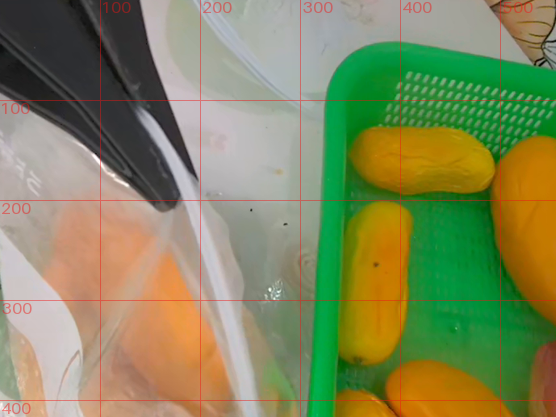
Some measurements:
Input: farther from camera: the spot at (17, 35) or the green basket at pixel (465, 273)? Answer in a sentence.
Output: Comparing the spot at (17, 35) with the green basket at pixel (465, 273), the object at greater depth is the green basket at pixel (465, 273).
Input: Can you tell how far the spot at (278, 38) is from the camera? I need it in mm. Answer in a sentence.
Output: The range from the camera to the spot at (278, 38) is 546 millimetres.
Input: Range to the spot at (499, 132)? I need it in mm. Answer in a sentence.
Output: Seen from the camera, the spot at (499, 132) lies at a depth of 502 millimetres.
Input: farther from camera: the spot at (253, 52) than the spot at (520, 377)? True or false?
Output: true
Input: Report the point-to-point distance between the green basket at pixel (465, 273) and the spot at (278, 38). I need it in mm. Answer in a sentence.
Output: The segment joining the green basket at pixel (465, 273) and the spot at (278, 38) has a length of 270 millimetres.
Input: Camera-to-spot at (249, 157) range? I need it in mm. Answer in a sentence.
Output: The picture puts the spot at (249, 157) at a depth of 491 millimetres.
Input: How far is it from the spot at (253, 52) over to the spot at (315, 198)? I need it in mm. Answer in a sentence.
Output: The direct distance between the spot at (253, 52) and the spot at (315, 198) works out to 155 millimetres.
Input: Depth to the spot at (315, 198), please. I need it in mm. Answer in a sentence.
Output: The spot at (315, 198) is at a depth of 490 millimetres.
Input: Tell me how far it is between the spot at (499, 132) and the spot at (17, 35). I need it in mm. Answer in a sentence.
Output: Between the spot at (499, 132) and the spot at (17, 35), the distance is 468 millimetres.
